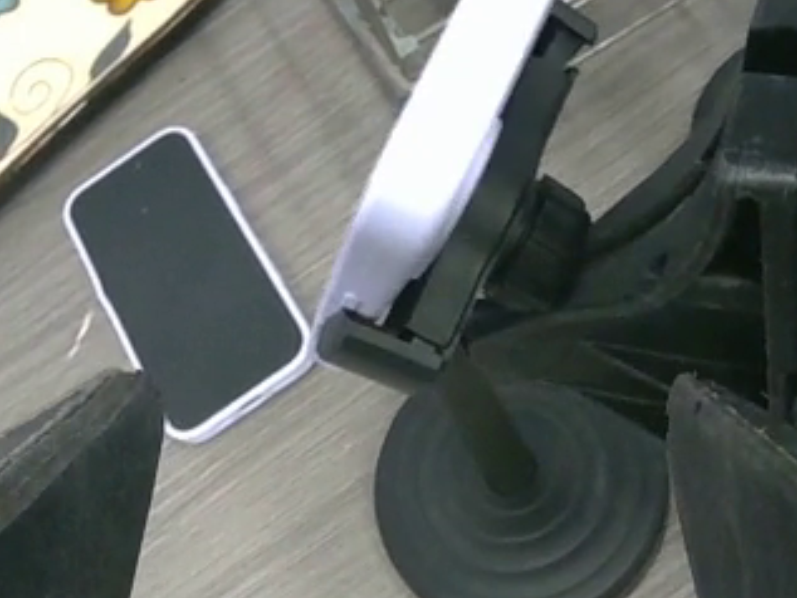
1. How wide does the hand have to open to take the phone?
7.4 cm
